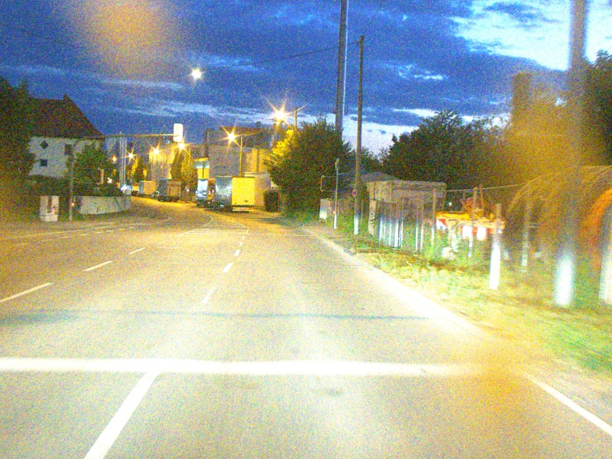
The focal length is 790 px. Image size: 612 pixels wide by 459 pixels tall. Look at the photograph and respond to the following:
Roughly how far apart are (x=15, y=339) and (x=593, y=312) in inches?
280

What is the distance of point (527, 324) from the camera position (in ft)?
31.8

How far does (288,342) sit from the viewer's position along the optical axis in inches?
355

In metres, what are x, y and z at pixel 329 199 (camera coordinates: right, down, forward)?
(1.76, -2.19, 59.91)

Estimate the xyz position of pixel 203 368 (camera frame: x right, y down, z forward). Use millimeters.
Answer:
(-982, 1262, 7518)

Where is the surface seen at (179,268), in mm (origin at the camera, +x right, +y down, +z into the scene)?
(-3068, 899, 19048)

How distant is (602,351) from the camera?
822 centimetres

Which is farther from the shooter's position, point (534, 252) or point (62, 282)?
point (534, 252)

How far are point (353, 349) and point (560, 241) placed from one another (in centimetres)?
447

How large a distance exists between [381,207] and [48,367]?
28.0 metres

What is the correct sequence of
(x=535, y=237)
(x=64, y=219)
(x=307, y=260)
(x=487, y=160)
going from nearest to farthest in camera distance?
(x=535, y=237) → (x=307, y=260) → (x=487, y=160) → (x=64, y=219)

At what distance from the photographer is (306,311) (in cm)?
1165

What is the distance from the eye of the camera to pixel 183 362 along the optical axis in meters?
7.72

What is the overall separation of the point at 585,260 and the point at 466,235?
6551mm

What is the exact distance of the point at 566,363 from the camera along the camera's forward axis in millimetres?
8073

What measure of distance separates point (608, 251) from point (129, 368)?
7331mm

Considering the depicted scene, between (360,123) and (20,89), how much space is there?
21724 mm

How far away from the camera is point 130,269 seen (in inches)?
730

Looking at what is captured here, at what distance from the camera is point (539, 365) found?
26.2 ft

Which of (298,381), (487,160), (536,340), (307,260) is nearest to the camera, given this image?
(298,381)

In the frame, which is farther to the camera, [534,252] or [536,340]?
[534,252]

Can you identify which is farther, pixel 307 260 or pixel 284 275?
pixel 307 260

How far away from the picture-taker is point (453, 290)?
13243 millimetres
